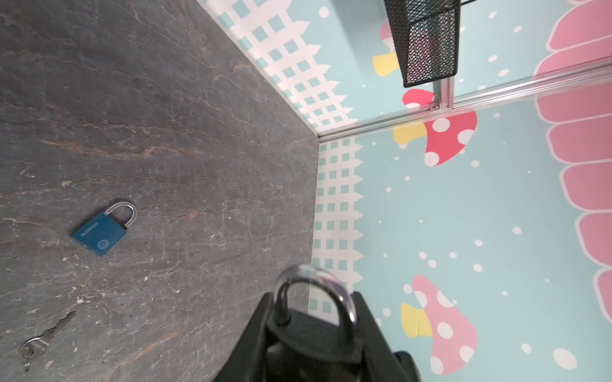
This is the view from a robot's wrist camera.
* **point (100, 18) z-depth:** 11.1 inches
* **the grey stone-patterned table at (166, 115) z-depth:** 13.5 inches
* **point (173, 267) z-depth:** 13.1 inches
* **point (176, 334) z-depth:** 12.8 inches
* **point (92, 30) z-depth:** 10.8 inches
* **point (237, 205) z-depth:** 17.8 inches
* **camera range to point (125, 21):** 12.1 inches
